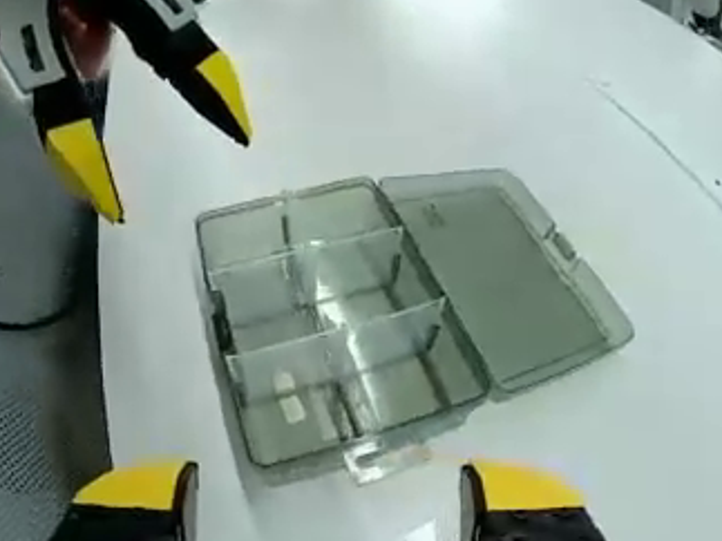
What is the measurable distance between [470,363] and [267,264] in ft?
0.387

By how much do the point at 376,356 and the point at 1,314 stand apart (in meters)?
0.234

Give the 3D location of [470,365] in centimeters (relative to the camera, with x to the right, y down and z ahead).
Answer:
(5.6, 4.8, 23.1)

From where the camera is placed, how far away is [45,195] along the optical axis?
1.015ft

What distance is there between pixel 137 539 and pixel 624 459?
267 millimetres

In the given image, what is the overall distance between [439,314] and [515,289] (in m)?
0.069

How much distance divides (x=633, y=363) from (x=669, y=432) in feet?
0.181

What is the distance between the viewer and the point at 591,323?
27.5 centimetres

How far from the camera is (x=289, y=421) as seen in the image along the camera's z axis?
9.63 inches

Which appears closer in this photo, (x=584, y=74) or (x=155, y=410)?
(x=155, y=410)

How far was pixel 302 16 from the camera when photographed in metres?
0.604

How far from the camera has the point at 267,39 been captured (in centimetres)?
54.9

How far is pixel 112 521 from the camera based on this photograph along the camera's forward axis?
71 mm

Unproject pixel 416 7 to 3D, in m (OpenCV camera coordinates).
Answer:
(0.097, -0.406, 0.651)

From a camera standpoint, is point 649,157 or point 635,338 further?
point 649,157

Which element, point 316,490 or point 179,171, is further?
point 179,171

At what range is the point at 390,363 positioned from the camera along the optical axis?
10.60 inches

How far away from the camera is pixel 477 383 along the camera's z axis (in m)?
0.224

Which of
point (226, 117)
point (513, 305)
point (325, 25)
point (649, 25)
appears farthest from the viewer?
point (649, 25)

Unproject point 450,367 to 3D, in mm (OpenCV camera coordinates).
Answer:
(49, 53, 251)

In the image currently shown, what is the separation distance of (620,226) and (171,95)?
0.461 meters

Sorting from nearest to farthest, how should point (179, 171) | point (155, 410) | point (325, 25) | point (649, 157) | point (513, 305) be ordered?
1. point (155, 410)
2. point (513, 305)
3. point (179, 171)
4. point (649, 157)
5. point (325, 25)

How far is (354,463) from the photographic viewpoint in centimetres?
19.1
